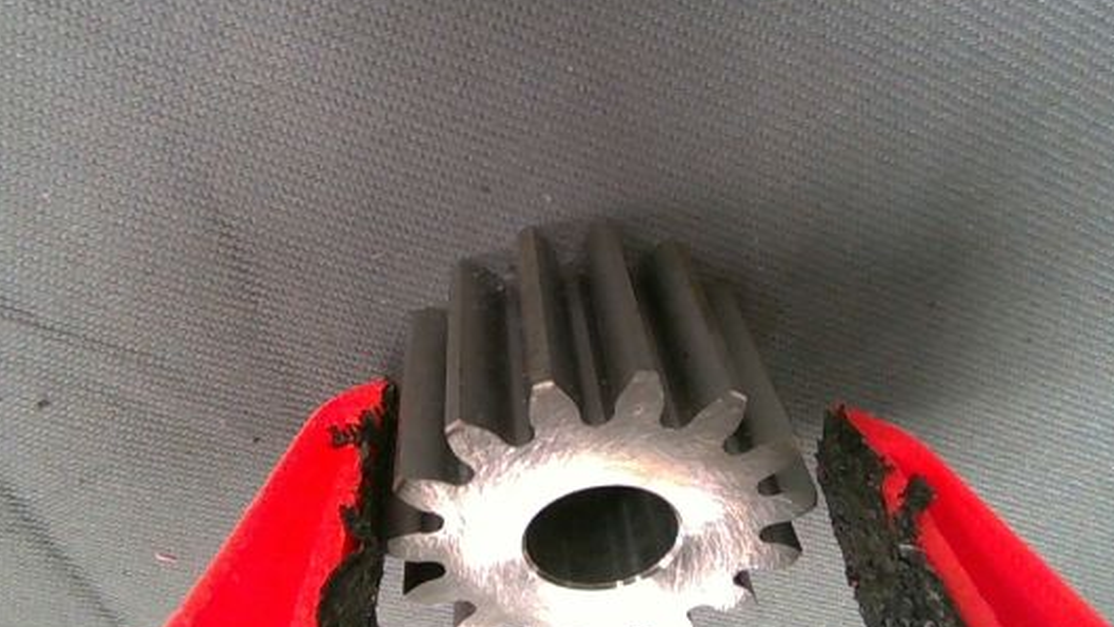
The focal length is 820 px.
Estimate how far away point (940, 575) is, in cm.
6.8
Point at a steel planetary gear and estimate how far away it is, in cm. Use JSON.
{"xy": [599, 480], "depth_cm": 7.7}
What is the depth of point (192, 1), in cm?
7.3
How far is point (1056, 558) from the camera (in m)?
0.129
